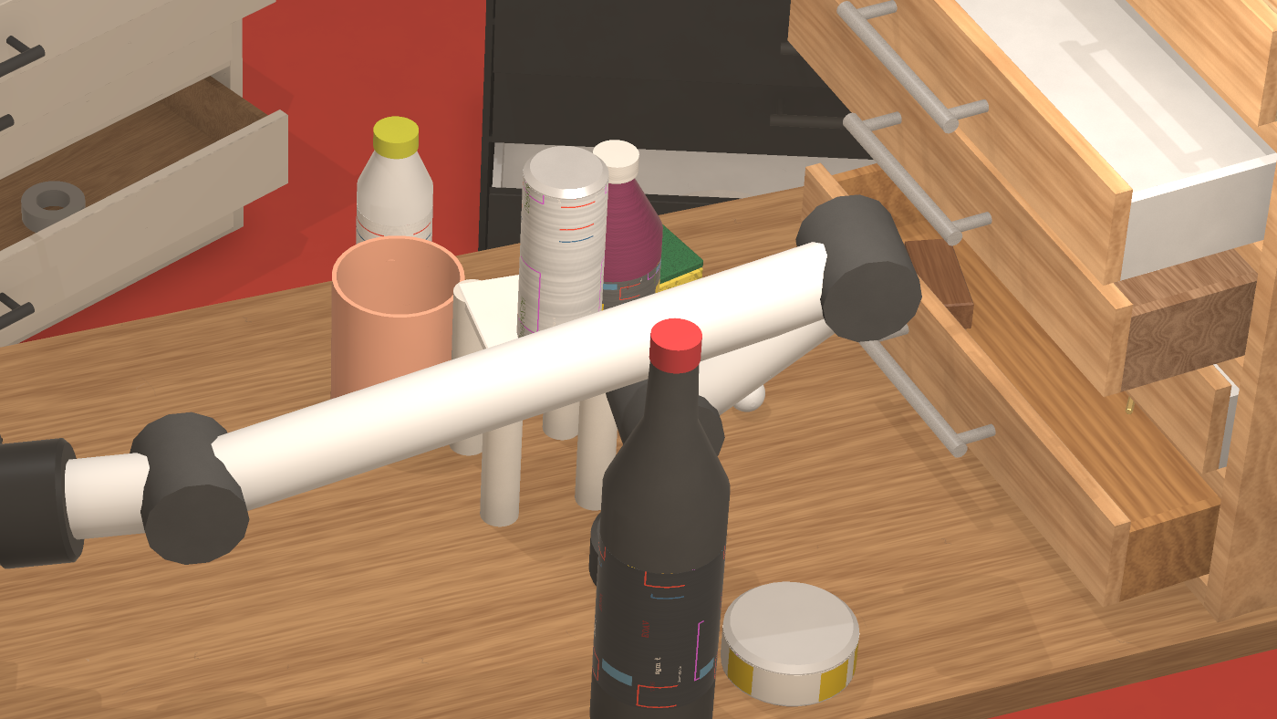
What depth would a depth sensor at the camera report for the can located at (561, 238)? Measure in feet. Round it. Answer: About 10 feet.
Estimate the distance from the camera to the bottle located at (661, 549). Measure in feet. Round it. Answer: About 9 feet.
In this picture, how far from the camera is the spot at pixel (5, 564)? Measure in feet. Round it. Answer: About 9 feet.
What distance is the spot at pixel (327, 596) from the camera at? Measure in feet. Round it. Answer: About 10 feet.
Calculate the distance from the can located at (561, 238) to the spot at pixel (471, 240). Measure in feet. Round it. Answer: About 6 feet.
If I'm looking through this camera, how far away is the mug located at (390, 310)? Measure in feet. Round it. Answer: About 10 feet.
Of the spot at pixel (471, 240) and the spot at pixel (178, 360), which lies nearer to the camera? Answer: The spot at pixel (178, 360).
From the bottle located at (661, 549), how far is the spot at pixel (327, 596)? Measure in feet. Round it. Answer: About 1 foot.
